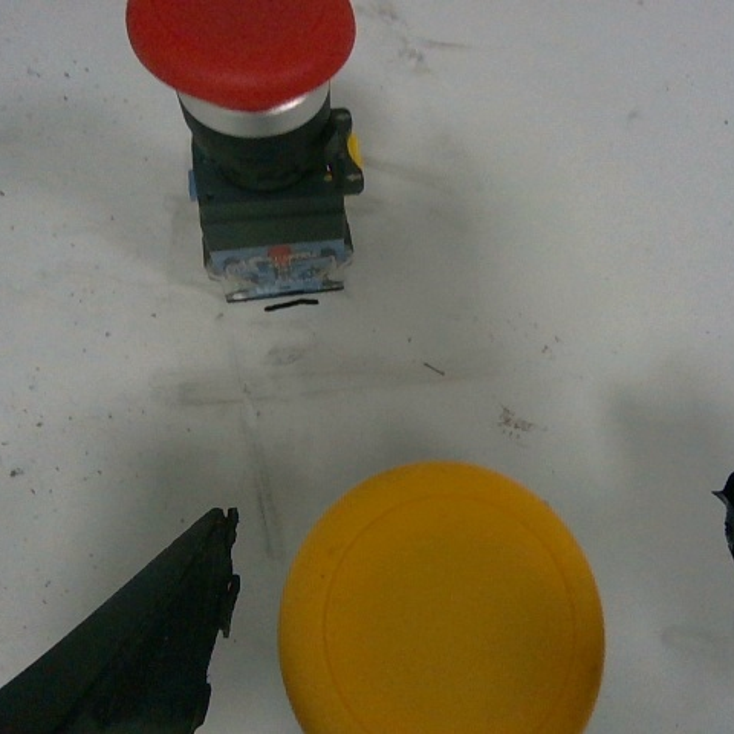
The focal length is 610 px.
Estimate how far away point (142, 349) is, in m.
0.154
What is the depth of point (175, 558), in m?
0.084
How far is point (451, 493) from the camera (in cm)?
7.4
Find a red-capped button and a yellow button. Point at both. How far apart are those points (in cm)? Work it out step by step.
Red-capped button: at (237, 54), depth: about 10.0 cm
Yellow button: at (441, 610), depth: about 6.9 cm
Offset in the image plane: about 8.6 cm
Depth offset = 10.0 - 6.9 = 3.1 cm
Total distance = sqrt(offset in the image plane^2 + depth offset^2) = sqrt(8.6^2 + 3.1^2) = 9.1 cm
